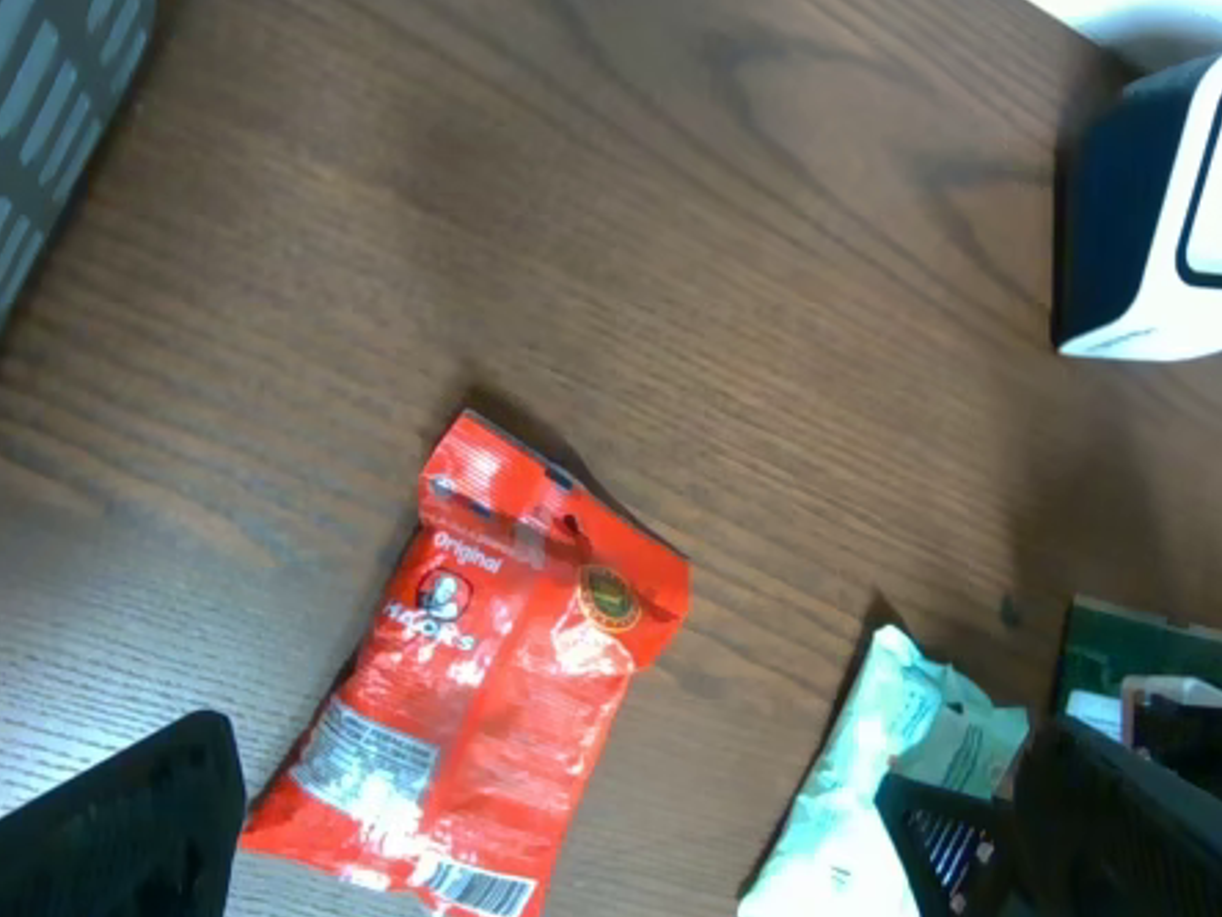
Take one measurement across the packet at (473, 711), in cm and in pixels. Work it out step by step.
Real span: about 15.3 cm
Edges: (385, 889), (585, 488)
Apparent span = sqrt((585 - 385)^2 + (889 - 488)^2) = 448 px
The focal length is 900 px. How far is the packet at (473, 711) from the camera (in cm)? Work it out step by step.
Distance from the camera = focal length * real span / apparent span = 900 * 15.3 / 448 = 30.7 cm
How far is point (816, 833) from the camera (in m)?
0.378
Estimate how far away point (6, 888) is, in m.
0.061
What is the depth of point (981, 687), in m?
0.406
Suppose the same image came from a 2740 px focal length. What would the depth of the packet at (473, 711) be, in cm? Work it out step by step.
Distance from the camera = focal length * real span / apparent span = 2740 * 15.3 / 448 = 93.6 cm
